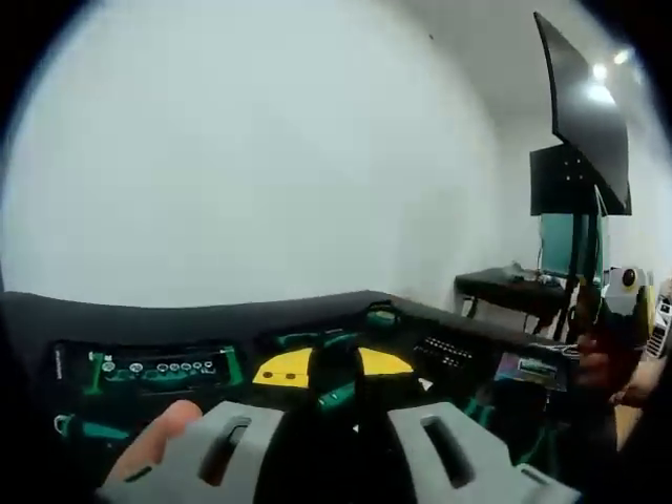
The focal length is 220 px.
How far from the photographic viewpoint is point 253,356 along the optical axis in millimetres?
211

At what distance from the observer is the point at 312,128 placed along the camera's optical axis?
0.497m

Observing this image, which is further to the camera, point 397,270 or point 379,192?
point 397,270

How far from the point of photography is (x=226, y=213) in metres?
0.411

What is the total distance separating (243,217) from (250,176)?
90 millimetres

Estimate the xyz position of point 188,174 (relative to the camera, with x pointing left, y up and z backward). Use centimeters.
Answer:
(30.1, 15.2, -34.7)

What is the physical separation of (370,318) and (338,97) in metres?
0.582

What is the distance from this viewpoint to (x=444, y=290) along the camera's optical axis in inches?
39.46

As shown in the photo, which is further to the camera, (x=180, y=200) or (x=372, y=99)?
(x=372, y=99)

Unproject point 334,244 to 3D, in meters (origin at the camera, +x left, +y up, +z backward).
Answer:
(0.015, 0.019, -0.584)

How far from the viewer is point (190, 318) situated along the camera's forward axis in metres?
0.309

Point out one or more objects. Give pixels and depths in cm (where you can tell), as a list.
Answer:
- plain white wall (263, 158): 44.0 cm
- open black toolbox (211, 326): 29.1 cm
- black monitor (583, 105)
- green-handled screwdriver (338, 395): 17.0 cm
- dark desk (516, 286): 84.4 cm

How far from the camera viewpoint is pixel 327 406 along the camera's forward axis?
153mm

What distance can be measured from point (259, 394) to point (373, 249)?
24.57 inches

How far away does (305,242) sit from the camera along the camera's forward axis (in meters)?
0.533

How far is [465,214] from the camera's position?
1028 millimetres

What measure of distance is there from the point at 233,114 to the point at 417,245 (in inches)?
28.71

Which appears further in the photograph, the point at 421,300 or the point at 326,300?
the point at 421,300
